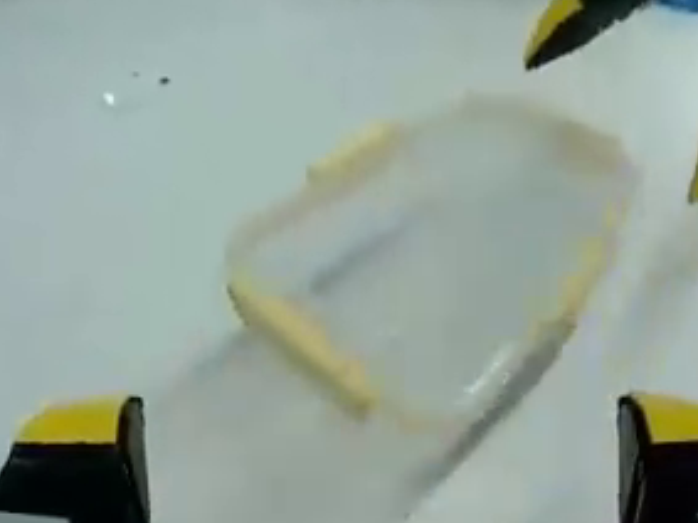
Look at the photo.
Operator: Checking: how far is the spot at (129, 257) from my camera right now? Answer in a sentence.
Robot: The depth of the spot at (129, 257) is 275 millimetres.
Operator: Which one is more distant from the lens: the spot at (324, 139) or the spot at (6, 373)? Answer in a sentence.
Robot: As for the spot at (324, 139) and the spot at (6, 373), the farther away is the spot at (324, 139).
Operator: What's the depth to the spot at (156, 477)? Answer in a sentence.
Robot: Measured from the camera, the spot at (156, 477) is 192 millimetres away.
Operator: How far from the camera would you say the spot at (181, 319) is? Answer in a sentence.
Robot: Relative to the camera, the spot at (181, 319) sits at a depth of 248 millimetres.
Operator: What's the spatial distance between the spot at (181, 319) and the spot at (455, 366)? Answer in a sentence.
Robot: The estimated distance from the spot at (455, 366) to the spot at (181, 319) is 131 millimetres.
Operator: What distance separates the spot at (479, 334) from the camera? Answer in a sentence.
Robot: Along the camera's viewing axis, the spot at (479, 334) is 244 millimetres out.
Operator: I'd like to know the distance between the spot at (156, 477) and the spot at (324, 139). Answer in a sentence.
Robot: The actual distance between the spot at (156, 477) and the spot at (324, 139) is close to 246 millimetres.
